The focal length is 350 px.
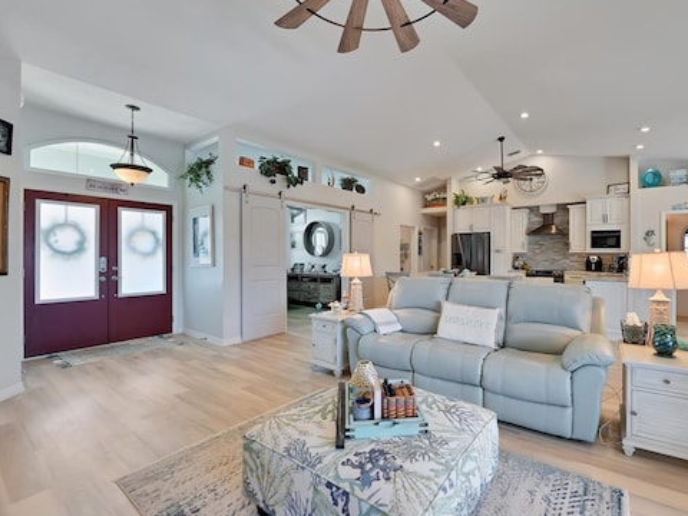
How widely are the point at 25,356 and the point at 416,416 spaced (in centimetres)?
495

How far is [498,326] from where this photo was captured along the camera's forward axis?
2.82 metres

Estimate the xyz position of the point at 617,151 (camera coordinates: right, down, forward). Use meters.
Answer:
(4.75, -1.85, 5.49)

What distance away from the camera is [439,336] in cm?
302

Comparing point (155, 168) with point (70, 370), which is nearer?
point (70, 370)

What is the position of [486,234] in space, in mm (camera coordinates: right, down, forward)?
(3146, -523, 7247)

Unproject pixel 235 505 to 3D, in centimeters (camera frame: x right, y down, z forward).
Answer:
(-52, 123, 184)

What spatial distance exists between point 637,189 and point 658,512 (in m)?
5.97

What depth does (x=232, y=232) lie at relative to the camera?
4.99 m

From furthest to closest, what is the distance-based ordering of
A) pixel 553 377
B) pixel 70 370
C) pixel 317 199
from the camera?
pixel 317 199 > pixel 70 370 > pixel 553 377

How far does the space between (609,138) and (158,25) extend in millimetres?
5895

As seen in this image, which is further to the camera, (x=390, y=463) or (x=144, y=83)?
(x=144, y=83)

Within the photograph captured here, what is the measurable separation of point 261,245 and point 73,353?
101 inches

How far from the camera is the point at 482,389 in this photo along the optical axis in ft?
8.20

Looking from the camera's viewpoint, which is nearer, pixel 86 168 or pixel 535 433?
pixel 535 433

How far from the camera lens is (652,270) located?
2124 mm

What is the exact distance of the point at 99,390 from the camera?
347 centimetres

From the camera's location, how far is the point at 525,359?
2387 millimetres

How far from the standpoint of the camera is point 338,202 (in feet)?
21.4

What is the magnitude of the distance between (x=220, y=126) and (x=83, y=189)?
6.15 feet

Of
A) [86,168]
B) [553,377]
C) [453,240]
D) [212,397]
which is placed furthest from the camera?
[453,240]

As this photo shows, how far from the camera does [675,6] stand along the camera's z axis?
217cm

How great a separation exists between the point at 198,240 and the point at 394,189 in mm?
4387
